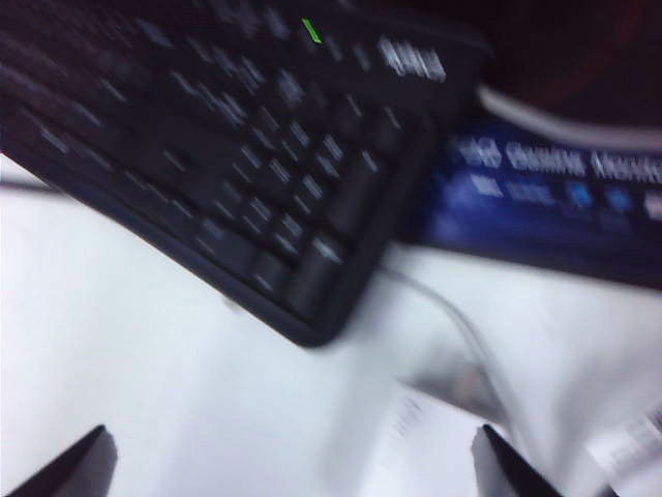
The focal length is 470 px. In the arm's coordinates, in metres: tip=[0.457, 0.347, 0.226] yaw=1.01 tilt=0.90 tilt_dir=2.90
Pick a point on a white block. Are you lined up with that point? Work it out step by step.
White block: at (419, 440)
Spot straight below the gripper: (404, 411)
Error right in the image ≈ 0.005 m
Error up in the image ≈ -0.010 m
Image right, in the arm's axes = (cos(yaw), sin(yaw)) = (cos(1.01), sin(1.01)) = (0.532, 0.847)
Image up, in the arm's axes = (-sin(yaw), cos(yaw)) = (-0.847, 0.532)
Move = error right * image right + error up * image up = 0.005 * (0.532, 0.847) + (-0.010) * (-0.847, 0.532) = (0.011, -0.001) m
New position = tip + move = (0.457, 0.347) + (0.011, -0.001) = (0.468, 0.346) m
Distance to move = sqrt(0.011^2 + (-0.001)^2) = 0.011 m
Lined up (within 0.02 m)? 0.011 < 0.02, so yes
